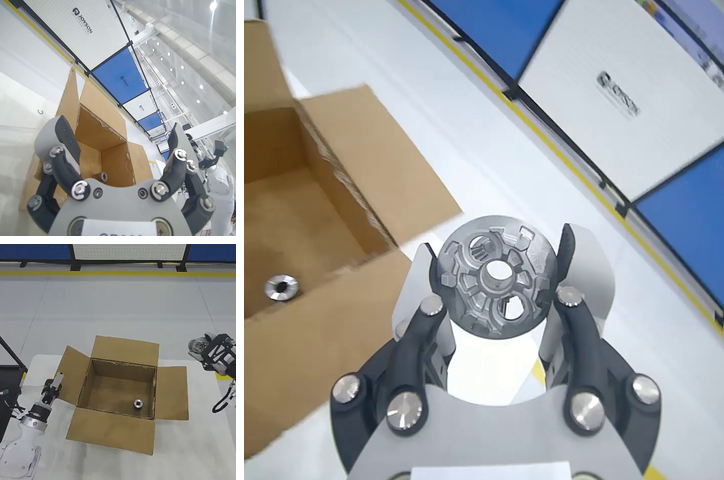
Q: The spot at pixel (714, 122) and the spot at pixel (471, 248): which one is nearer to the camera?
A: The spot at pixel (471, 248).
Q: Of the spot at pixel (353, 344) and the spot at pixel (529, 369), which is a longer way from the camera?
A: The spot at pixel (529, 369).
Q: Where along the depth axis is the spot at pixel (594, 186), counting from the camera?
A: 6.9 feet.
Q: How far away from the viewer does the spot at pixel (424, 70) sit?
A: 6.1 feet.
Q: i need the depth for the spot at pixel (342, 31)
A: 5.5 feet.
